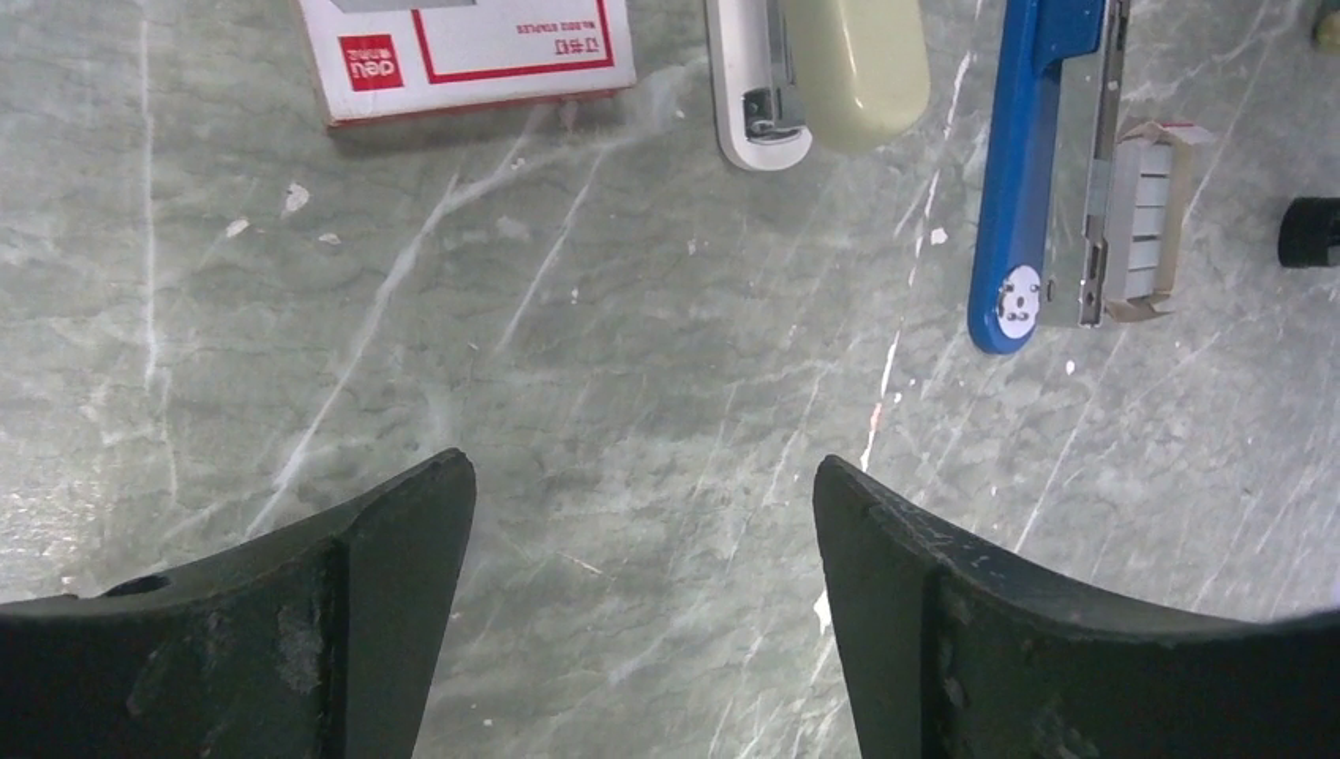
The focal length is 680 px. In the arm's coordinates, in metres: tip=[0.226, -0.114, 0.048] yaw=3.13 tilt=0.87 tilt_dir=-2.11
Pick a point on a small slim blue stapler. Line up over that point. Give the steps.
Small slim blue stapler: at (1020, 158)
Where the gripper would land: (562, 423)
Gap right in the image ≈ 0.172 m
Gap up in the image ≈ 0.084 m
Image right, in the arm's axes = (cos(yaw), sin(yaw)) = (cos(3.13), sin(3.13)) = (-1.000, 0.012)
Image up, in the arm's axes = (-sin(yaw), cos(yaw)) = (-0.012, -1.000)
Move = gap right * image right + gap up * image up = 0.172 * (-1.000, 0.012) + 0.084 * (-0.012, -1.000) = (-0.173, -0.082) m
Goal = tip + move = (0.226, -0.114) + (-0.173, -0.082) = (0.053, -0.196) m
Length of the move = sqrt((-0.173)^2 + (-0.082)^2) = 0.191 m
Lined up already (within 0.02 m)? 0.191 >= 0.02, so no
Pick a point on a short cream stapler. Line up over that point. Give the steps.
Short cream stapler: at (822, 64)
Where the gripper would land: (562, 423)
Gap right in the image ≈ 0.042 m
Gap up in the image ≈ 0.087 m
Image right, in the arm's axes = (cos(yaw), sin(yaw)) = (cos(3.13), sin(3.13)) = (-1.000, 0.012)
Image up, in the arm's axes = (-sin(yaw), cos(yaw)) = (-0.012, -1.000)
Move = gap right * image right + gap up * image up = 0.042 * (-1.000, 0.012) + 0.087 * (-0.012, -1.000) = (-0.043, -0.086) m
Goal = tip + move = (0.226, -0.114) + (-0.043, -0.086) = (0.183, -0.200) m
Length of the move = sqrt((-0.043)^2 + (-0.086)^2) = 0.096 m
Lined up already (within 0.02 m)? 0.096 >= 0.02, so no
